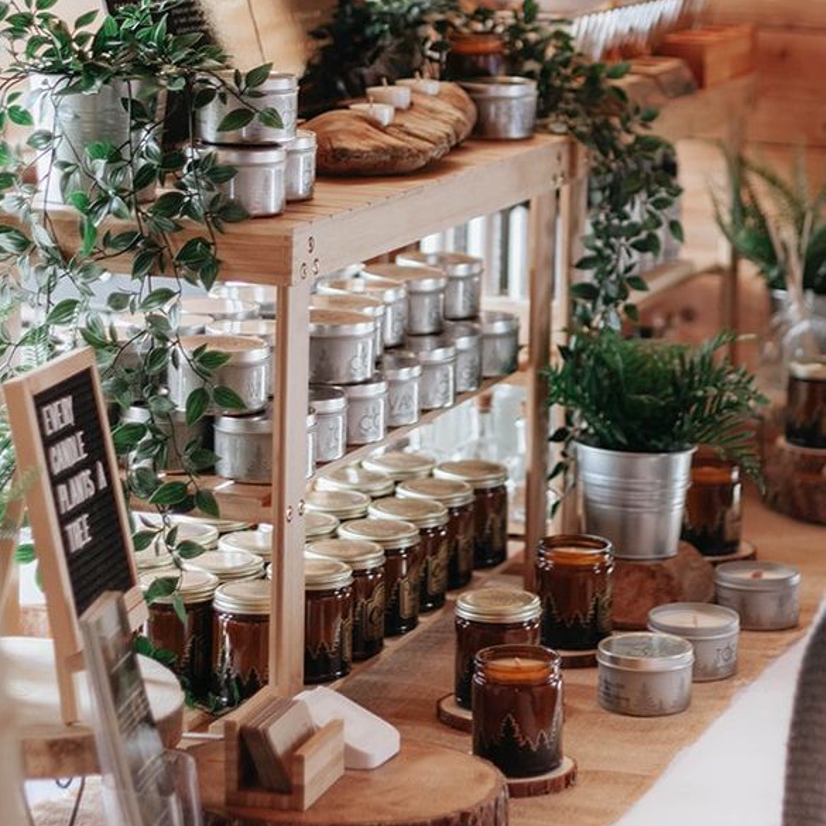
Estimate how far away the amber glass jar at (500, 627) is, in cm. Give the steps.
Edge pixels: (470, 589), (469, 708)
Real span: about 11.7 cm
Span in pixels = sqrt((470 - 469)^2 + (708 - 589)^2) = 119 px
Focal length: about 2250 px
Depth = focal length * real span / span in pixels = 2250 * 11.7 / 119 = 221.2 cm
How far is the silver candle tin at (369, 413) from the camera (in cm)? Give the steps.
Edge pixels: (365, 382), (368, 445)
Real span: about 6.5 cm
Span in pixels = sqrt((368 - 365)^2 + (445 - 382)^2) = 63 px
Depth = focal length * real span / span in pixels = 2250 * 6.5 / 63 = 232.1 cm
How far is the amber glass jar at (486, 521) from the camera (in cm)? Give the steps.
Edge pixels: (465, 458), (503, 563)
Real span: about 13.2 cm
Span in pixels = sqrt((503 - 465)^2 + (563 - 458)^2) = 112 px
Depth = focal length * real span / span in pixels = 2250 * 13.2 / 112 = 265.2 cm
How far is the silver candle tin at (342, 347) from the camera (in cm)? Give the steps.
Edge pixels: (342, 310), (342, 386)
Real span: about 7.7 cm
Span in pixels = 386 - 310 = 76 px
Depth = focal length * real span / span in pixels = 2250 * 7.7 / 76 = 228.0 cm
